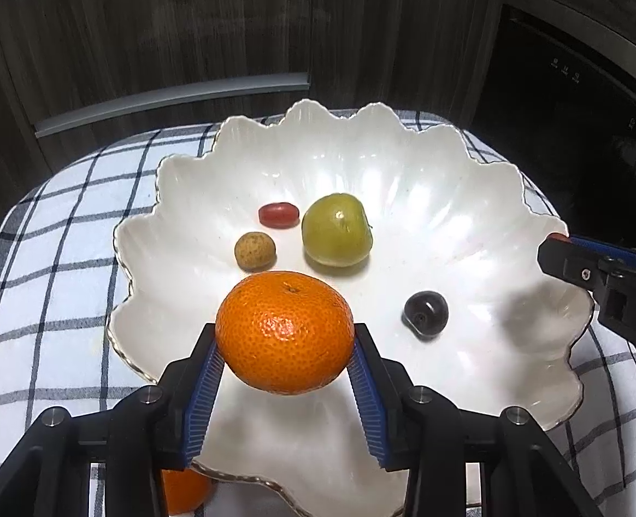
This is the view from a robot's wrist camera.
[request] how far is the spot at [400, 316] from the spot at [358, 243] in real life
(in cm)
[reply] 5.5 cm.
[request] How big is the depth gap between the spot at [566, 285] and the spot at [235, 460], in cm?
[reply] 5.8 cm.
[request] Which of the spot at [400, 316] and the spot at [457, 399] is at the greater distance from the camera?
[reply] The spot at [400, 316].
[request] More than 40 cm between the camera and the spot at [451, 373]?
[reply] No.
